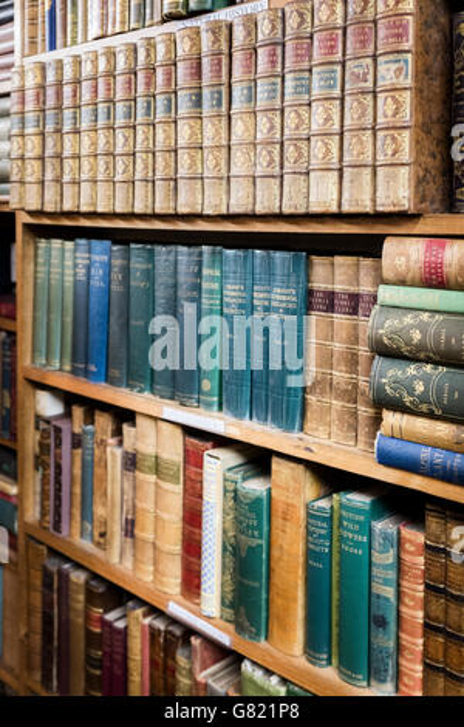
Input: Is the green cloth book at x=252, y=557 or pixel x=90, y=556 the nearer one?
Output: green cloth book at x=252, y=557
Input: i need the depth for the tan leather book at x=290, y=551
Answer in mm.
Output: 1210
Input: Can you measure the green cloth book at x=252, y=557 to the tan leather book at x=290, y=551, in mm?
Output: 51
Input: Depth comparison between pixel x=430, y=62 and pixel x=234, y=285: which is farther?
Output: pixel x=234, y=285
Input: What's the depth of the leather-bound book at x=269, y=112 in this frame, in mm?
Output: 1160
